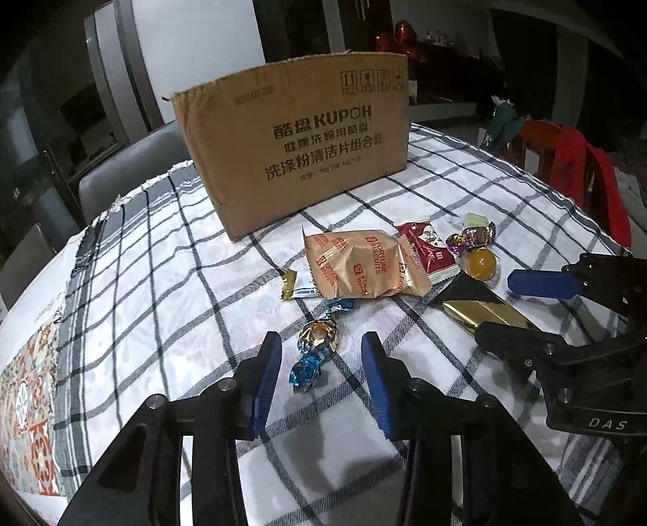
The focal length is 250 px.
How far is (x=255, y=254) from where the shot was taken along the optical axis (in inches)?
8.59

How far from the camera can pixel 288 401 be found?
132mm

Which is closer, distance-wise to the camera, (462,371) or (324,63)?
(462,371)

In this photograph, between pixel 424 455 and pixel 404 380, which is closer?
pixel 424 455

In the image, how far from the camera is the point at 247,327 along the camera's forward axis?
0.169 m

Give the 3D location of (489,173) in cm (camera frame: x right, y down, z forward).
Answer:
(24.0, -14.5, 27.1)

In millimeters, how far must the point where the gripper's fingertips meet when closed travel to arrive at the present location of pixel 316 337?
10

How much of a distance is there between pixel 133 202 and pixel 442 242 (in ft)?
1.801

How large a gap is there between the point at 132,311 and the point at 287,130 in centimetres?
22.6

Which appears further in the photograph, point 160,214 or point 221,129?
point 160,214

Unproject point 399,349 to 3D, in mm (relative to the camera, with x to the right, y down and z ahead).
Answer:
(49, 46, 143)

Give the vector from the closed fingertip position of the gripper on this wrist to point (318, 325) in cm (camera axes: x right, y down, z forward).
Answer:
(-0.1, -0.5, 1.5)

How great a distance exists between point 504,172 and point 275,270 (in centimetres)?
35.3

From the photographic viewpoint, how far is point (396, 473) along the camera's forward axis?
0.312 ft

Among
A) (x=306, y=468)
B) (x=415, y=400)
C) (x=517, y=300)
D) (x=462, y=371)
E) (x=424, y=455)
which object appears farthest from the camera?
(x=517, y=300)

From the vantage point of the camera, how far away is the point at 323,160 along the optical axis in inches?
8.73

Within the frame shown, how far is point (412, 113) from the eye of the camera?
201.1 centimetres

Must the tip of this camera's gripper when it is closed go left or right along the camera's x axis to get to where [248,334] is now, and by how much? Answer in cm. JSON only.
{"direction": "left", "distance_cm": 5.0}

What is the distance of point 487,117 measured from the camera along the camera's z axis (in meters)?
2.542

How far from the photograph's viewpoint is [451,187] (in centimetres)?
25.3

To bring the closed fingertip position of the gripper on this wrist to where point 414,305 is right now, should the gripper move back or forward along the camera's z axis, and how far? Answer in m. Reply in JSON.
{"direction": "forward", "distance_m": 0.031}

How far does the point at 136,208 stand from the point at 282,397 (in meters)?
0.448

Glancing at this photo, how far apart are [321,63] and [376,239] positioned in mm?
156

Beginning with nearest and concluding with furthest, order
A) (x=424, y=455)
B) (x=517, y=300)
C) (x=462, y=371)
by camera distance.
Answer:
(x=424, y=455) < (x=462, y=371) < (x=517, y=300)

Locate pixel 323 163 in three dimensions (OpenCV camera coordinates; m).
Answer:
(0.003, -0.109, 0.224)

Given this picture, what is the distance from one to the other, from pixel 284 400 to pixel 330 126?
0.728 ft

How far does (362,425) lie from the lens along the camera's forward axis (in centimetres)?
11.7
